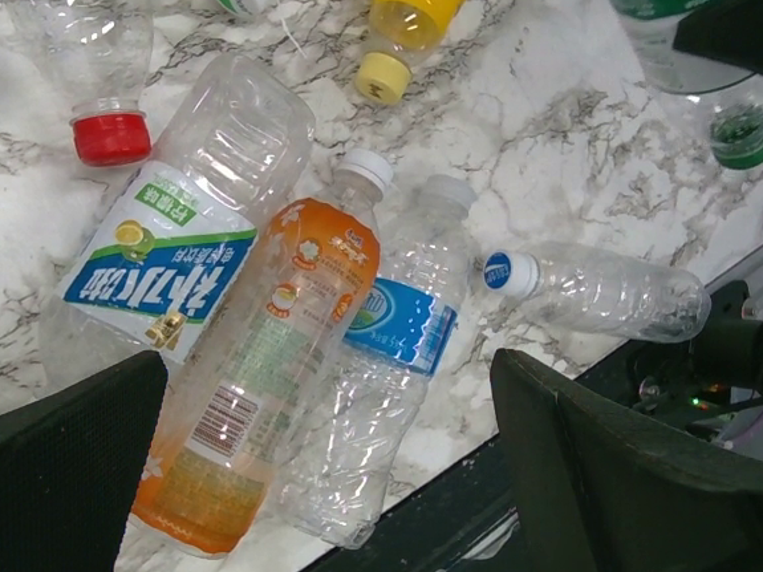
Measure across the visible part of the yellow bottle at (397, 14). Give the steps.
True size ≈ 4.7 cm
Opposite edges: (373, 1), (441, 40)
Size in the image = √((441 - 373)² + (40 - 1)²) = 78 px
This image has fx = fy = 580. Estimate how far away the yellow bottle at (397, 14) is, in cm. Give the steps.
Distance = focal length × true size / size in the image = 580 × 4.7 / 78 = 34.9 cm
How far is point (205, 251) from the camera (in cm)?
25.3
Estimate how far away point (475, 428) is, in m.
0.42
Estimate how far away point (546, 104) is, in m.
0.45
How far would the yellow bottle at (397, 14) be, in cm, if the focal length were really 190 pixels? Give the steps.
Distance = focal length × true size / size in the image = 190 × 4.7 / 78 = 11.4 cm
